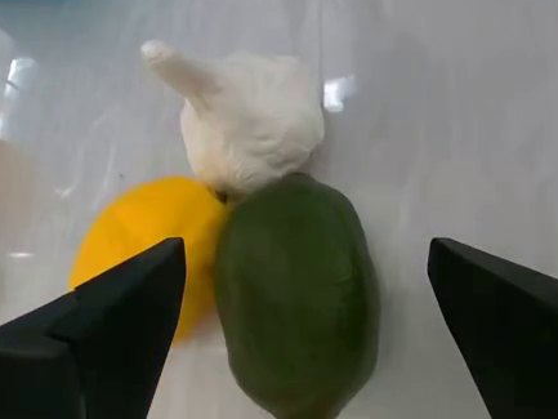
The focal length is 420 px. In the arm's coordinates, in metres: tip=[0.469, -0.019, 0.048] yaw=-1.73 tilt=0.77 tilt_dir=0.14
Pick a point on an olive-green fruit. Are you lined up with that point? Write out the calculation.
Olive-green fruit: pixel (297, 293)
Going straight down, the gripper lands at: (311, 266)
Error right in the image ≈ -0.004 m
Error up in the image ≈ -0.007 m
Image right, in the arm's axes = (cos(yaw), sin(yaw)) = (cos(-1.73), sin(-1.73)) = (-0.159, -0.987)
Image up, in the arm's axes = (-sin(yaw), cos(yaw)) = (0.987, -0.159)
Move = error right × image right + error up × image up = -0.004 × (-0.159, -0.987) + (-0.007) × (0.987, -0.159) = (-0.006, 0.005) m
Target = tip + move = (0.469, -0.019) + (-0.006, 0.005) = (0.463, -0.014) m
Length of the move = √((-0.006)² + 0.005²) = 0.008 m
Lined up (within 0.02 m)? 0.008 < 0.02, so yes
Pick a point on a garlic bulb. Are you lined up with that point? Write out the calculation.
Garlic bulb: pixel (246, 117)
Going straight down, the gripper lands at: (311, 266)
Error right in the image ≈ -0.020 m
Error up in the image ≈ 0.051 m
Image right, in the arm's axes = (cos(yaw), sin(yaw)) = (cos(-1.73), sin(-1.73)) = (-0.159, -0.987)
Image up, in the arm's axes = (-sin(yaw), cos(yaw)) = (0.987, -0.159)
Move = error right × image right + error up × image up = -0.020 × (-0.159, -0.987) + 0.051 × (0.987, -0.159) = (0.054, 0.012) m
Target = tip + move = (0.469, -0.019) + (0.054, 0.012) = (0.523, -0.007) m
Length of the move = √(0.054² + 0.012²) = 0.055 m
Lined up (within 0.02 m)? 0.055 ≥ 0.02, so no
